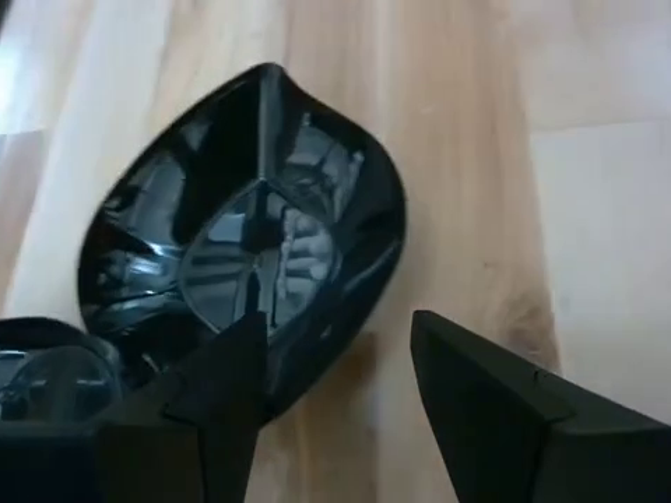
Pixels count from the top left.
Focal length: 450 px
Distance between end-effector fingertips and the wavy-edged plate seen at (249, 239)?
1.7 inches

